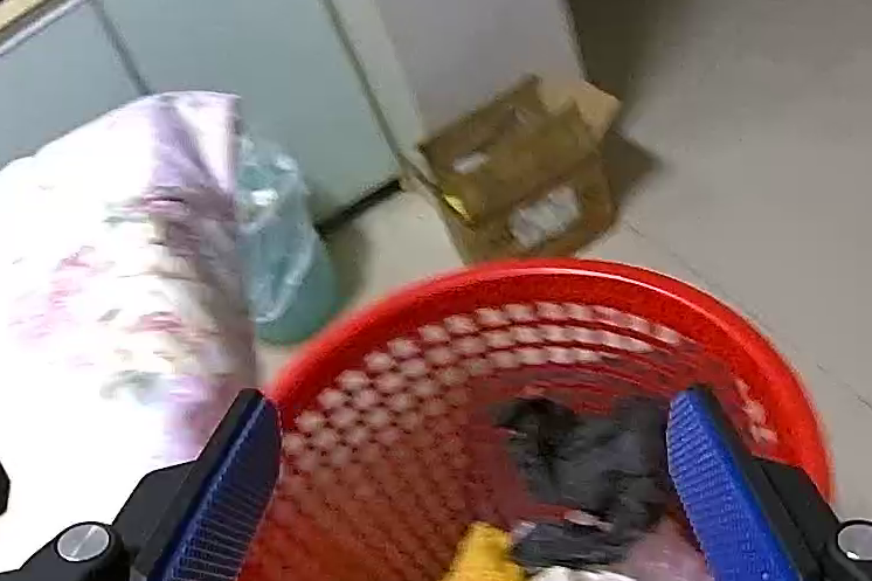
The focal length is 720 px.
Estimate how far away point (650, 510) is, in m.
0.254
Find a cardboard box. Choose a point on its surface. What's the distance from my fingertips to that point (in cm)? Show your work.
Where the fingertips would meet: pixel (481, 421), depth ≈ 12.9 cm
Cardboard box: pixel (516, 175), depth ≈ 114.3 cm
Ahead = object depth - fingertip depth = 114.3 - 12.9 = 101.4 cm
Right of the fingertips ≈ 6.3 cm
Down from the fingertips ≈ -11.2 cm
Total distance = sqrt(ahead^2 + right^2 + down^2) = sqrt(101.4^2 + 6.3^2 + (-11.2)^2) = 102.2 cm
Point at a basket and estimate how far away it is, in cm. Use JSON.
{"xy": [386, 407], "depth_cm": 29.3}
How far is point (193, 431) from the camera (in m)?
0.265
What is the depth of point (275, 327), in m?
1.217
